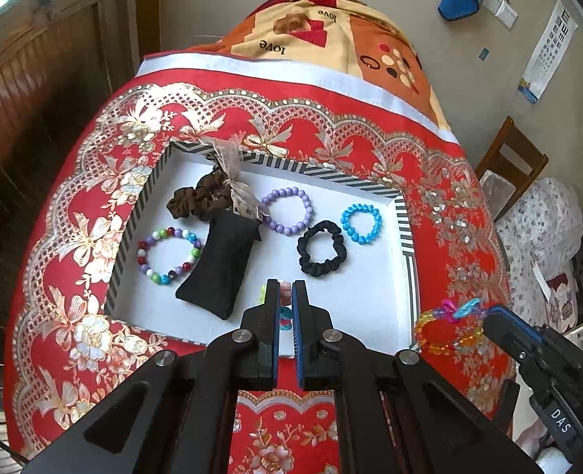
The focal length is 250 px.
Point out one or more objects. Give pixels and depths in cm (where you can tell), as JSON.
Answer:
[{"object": "white striped-edge tray", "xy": [368, 312], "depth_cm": 27.8}, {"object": "yellow-and-purple bead chain", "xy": [450, 325]}]

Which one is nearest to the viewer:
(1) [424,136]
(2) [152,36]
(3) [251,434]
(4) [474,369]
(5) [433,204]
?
(3) [251,434]

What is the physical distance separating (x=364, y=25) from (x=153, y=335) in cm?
77.0

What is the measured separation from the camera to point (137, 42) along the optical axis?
43.1 centimetres

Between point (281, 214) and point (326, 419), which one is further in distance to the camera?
point (281, 214)

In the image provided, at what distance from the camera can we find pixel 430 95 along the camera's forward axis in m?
0.505

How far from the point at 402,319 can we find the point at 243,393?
0.669 ft

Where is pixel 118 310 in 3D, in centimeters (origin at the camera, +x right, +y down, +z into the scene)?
(-16.9, 7.4, 19.4)

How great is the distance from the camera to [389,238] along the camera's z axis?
333mm

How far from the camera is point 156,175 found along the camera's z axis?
25.8 cm

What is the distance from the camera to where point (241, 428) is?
0.190 metres

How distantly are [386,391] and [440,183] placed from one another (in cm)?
48.5

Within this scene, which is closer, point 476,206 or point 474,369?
point 474,369

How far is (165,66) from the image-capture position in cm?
33.3

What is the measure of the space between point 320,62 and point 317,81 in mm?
52

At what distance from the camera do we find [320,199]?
33.2cm

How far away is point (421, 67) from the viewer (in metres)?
0.531

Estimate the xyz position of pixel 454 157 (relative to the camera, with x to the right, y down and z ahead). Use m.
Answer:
(0.375, -0.178, 0.458)
